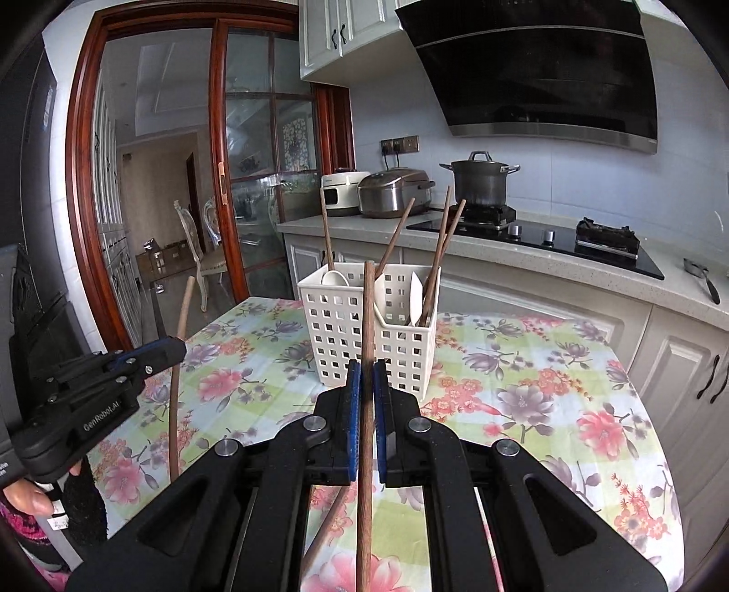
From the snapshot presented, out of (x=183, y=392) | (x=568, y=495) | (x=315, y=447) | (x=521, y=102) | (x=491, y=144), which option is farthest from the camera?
(x=491, y=144)

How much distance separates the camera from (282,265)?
65.22 inches

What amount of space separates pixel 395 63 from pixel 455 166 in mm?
780

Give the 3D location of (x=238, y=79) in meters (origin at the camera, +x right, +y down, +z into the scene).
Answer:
(-0.706, -1.222, 1.063)

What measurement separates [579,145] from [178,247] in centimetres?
615.5

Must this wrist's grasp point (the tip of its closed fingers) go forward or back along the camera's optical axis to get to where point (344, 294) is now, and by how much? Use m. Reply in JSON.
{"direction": "forward", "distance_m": 0.165}

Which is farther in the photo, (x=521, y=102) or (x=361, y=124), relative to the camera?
(x=361, y=124)

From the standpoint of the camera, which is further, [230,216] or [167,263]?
[167,263]

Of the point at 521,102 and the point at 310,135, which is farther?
the point at 310,135

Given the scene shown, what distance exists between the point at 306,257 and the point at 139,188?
504.1 centimetres

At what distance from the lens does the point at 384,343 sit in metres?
0.30

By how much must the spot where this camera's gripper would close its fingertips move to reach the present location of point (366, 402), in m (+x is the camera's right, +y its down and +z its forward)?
(-0.001, 0.010, -0.005)

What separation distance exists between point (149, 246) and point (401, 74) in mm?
5465

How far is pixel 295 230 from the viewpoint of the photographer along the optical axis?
4.135ft

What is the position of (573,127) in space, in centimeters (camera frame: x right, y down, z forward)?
(75.5, -63.1, 66.4)

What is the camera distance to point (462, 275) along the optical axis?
0.75 m

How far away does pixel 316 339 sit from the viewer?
1.104ft

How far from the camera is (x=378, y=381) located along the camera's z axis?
0.10 metres

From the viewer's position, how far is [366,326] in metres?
0.15

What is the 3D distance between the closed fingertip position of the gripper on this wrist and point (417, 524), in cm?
17.0

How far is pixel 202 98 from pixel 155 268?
3.21 metres

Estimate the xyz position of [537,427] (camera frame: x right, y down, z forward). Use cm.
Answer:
(19.8, 14.7, 25.8)

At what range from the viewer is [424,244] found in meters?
0.78

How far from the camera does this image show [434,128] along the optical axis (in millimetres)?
1179

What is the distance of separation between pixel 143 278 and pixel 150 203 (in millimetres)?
1526

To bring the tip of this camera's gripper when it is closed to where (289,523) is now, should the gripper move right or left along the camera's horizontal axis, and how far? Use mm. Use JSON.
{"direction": "left", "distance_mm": 17}

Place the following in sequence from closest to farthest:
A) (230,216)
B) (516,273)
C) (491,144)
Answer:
(516,273) → (491,144) → (230,216)
